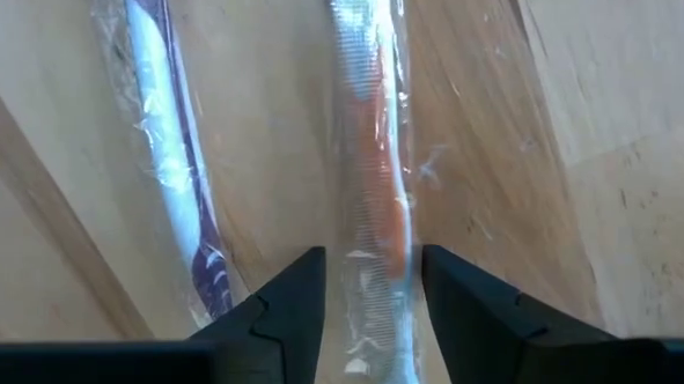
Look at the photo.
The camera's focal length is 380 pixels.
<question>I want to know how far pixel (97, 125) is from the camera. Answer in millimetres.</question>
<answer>86mm from the camera.</answer>
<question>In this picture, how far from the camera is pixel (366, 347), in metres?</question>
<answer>It's about 0.102m away.</answer>
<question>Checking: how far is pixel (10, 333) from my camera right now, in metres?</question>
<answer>Estimated at 0.105m.</answer>
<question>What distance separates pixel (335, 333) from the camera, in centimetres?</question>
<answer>Around 10.1cm.</answer>
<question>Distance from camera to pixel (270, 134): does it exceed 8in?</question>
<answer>No.</answer>
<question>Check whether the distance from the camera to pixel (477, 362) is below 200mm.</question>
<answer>Yes.</answer>
